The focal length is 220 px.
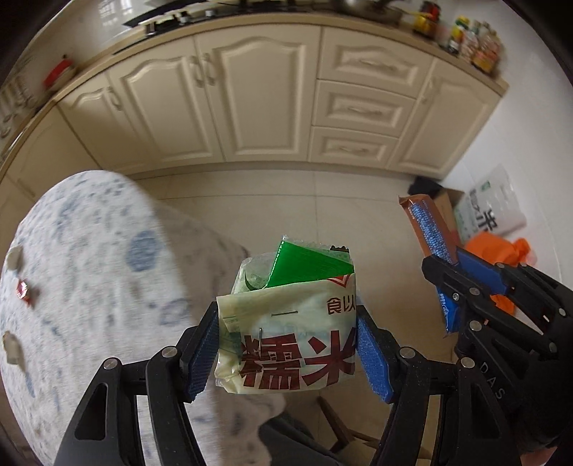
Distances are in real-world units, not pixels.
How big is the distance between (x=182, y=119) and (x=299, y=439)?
1.121 metres

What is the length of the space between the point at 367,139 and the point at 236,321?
1002 millimetres

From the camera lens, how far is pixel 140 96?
0.588 metres

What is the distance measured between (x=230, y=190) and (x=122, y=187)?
0.885m

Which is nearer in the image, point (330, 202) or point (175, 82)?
point (175, 82)

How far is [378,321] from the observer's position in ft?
2.652

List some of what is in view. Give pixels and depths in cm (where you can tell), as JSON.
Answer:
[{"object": "pale yellow-green food bag", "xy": [286, 329], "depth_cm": 9.9}, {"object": "round table", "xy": [89, 258]}, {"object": "red wrapper", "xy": [24, 290]}]

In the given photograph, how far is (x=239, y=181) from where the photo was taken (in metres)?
1.066

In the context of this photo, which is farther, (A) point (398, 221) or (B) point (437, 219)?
(A) point (398, 221)

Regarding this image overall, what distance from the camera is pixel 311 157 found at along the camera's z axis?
3.241 ft

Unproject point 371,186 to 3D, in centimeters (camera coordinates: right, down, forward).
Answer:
(44.2, -33.6, 106.9)

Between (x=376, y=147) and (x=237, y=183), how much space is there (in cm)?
69.8

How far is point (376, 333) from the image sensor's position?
87 millimetres

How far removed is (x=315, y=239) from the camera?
3.107 feet

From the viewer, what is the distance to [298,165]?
1074mm

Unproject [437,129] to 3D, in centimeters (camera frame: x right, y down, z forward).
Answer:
(68.4, -55.2, 72.0)

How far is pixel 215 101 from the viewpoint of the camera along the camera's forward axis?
68.9 cm

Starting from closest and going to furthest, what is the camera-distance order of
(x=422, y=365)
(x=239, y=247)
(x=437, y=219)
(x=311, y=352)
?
1. (x=422, y=365)
2. (x=311, y=352)
3. (x=437, y=219)
4. (x=239, y=247)
